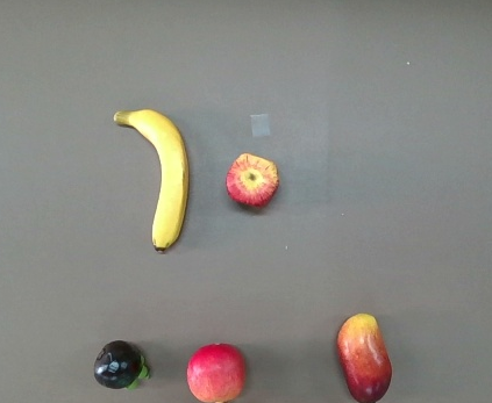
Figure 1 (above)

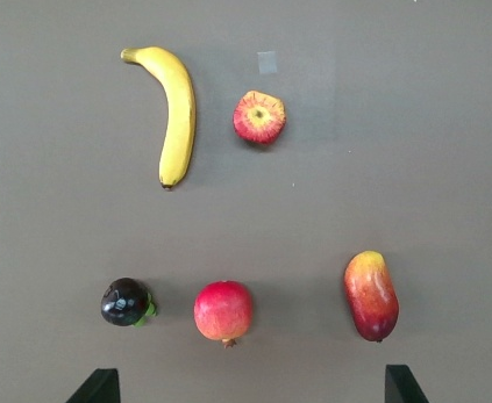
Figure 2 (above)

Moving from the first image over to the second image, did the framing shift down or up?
down
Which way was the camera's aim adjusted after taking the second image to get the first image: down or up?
up
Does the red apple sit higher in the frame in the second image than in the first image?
yes
